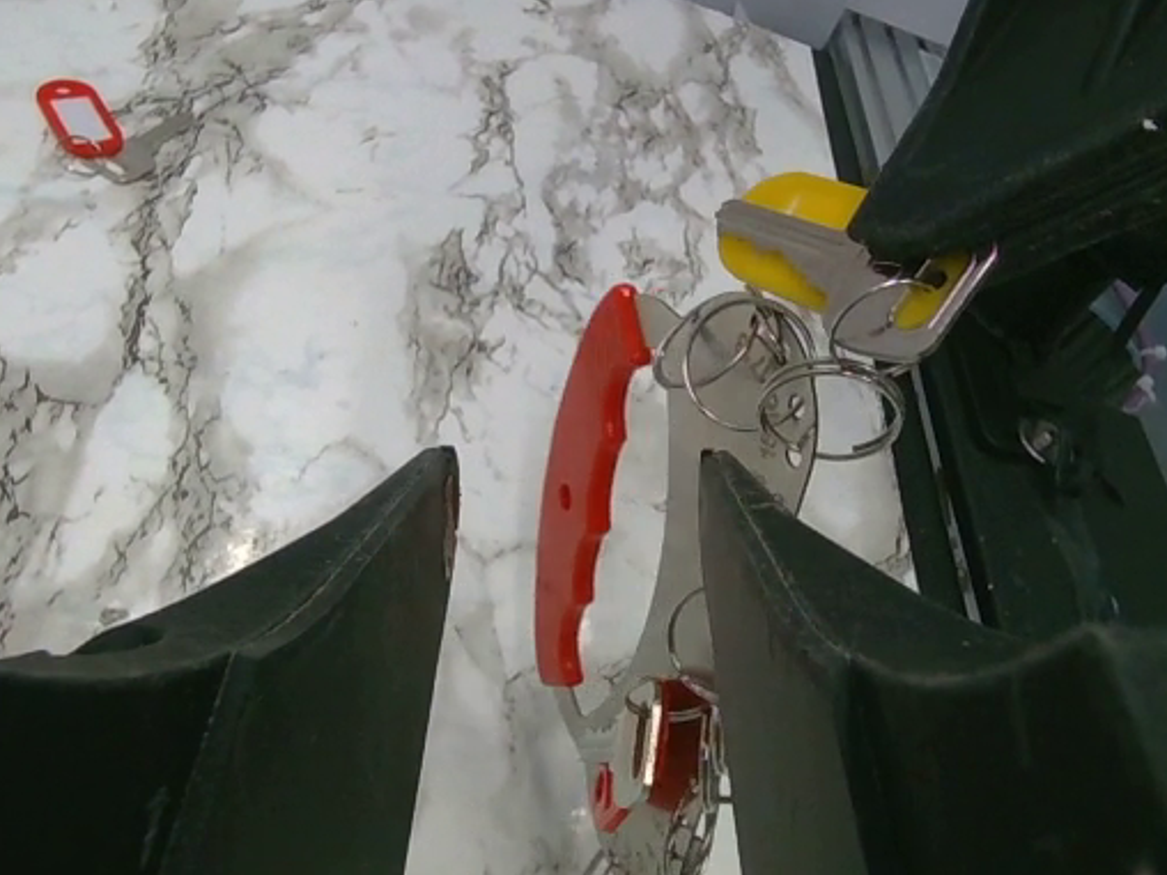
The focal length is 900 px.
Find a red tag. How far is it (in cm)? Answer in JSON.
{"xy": [70, 104], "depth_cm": 36.2}
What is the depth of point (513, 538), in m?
0.31
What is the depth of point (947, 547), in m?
0.38
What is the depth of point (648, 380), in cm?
37.9
